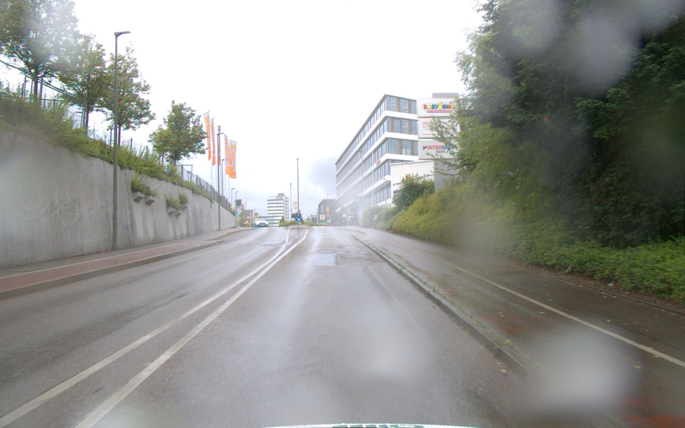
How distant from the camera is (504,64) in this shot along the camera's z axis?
11752 mm

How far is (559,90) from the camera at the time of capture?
11052mm

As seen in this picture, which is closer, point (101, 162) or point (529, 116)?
point (529, 116)

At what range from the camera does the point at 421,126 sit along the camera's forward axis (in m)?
41.2

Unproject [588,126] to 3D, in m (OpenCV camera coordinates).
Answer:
(4.39, -1.47, 10.52)

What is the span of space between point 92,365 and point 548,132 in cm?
1006

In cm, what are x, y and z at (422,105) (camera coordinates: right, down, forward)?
(532, -720, 4135)

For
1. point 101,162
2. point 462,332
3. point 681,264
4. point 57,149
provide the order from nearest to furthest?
point 462,332 < point 681,264 < point 57,149 < point 101,162

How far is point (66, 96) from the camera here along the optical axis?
25514 millimetres

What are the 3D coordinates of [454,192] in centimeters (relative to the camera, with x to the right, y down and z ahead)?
(537, -87, 2913)

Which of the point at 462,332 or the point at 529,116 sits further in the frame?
the point at 529,116

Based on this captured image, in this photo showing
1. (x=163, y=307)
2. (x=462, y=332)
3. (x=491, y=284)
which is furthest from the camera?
(x=491, y=284)

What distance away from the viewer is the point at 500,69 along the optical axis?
11.8 m

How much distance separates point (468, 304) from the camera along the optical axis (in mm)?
8717

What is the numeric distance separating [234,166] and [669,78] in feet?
210

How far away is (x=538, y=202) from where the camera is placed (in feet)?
59.5

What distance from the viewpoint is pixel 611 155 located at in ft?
37.4

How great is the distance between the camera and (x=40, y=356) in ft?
22.1

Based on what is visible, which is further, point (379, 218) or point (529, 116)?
point (379, 218)

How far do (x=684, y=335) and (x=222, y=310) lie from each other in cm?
659

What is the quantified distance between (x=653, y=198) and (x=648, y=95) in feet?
5.76

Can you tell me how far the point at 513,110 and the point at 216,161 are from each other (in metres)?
50.1

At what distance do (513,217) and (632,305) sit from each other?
32.0ft
